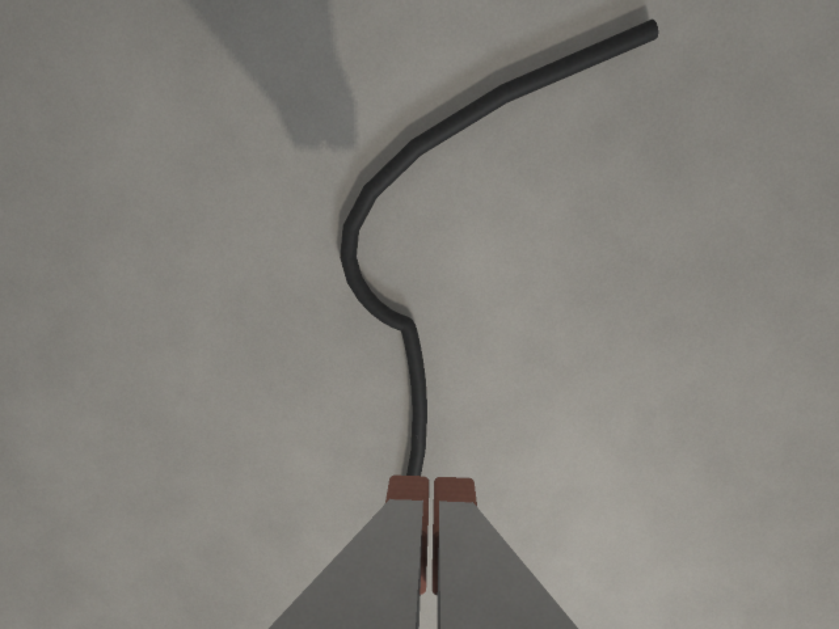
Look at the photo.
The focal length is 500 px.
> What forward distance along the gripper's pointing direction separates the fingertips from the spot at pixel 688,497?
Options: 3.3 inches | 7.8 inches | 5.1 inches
3.3 inches
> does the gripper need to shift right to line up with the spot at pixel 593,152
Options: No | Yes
Yes
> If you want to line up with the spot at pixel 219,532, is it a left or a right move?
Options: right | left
left
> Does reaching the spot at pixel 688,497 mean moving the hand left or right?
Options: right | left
right
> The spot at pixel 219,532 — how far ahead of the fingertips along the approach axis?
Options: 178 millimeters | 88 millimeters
88 millimeters
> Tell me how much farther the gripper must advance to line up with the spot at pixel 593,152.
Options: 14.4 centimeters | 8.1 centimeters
8.1 centimeters
